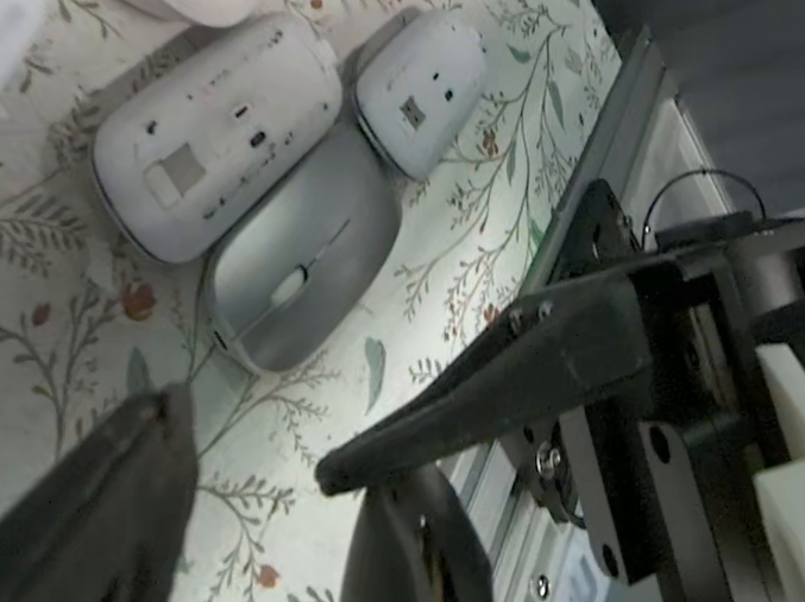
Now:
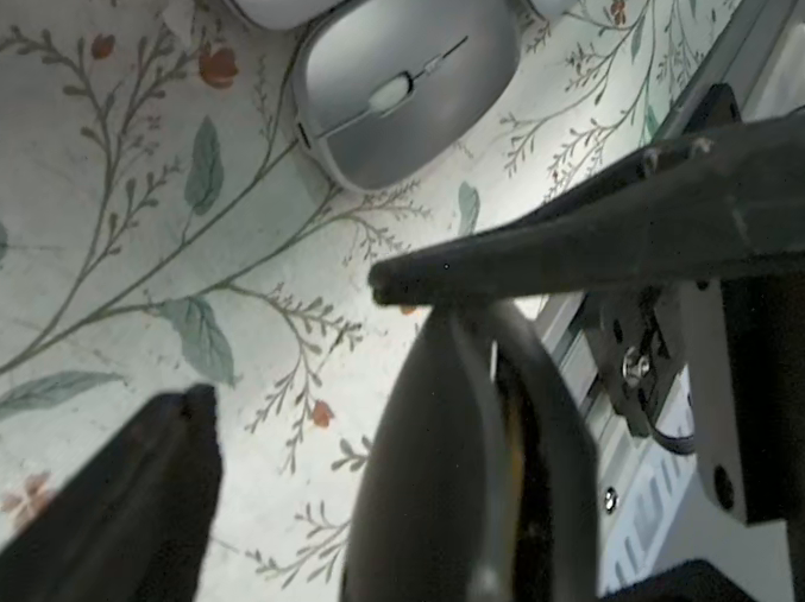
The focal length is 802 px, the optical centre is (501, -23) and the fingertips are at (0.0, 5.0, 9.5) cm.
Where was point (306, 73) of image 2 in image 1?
[214, 287]
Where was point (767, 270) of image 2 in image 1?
[599, 396]
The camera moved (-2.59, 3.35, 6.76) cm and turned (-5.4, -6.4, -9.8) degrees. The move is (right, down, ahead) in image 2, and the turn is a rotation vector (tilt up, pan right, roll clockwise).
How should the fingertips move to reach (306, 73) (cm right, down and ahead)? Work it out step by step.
Same point in image 1: (214, 287)
Lens distortion: small, but non-square pixels can throw off triangulation
Depth by eye ≈ 23.2 cm
Right of the camera ≈ -5.7 cm
Down from the camera ≈ 2.6 cm
From the fingertips = (right, down, depth) - fingertips = (-5.7, 2.6, 23.2) - (0.0, 5.0, 9.5) = (-5.7, -2.4, 13.7) cm
Between the fingers? no
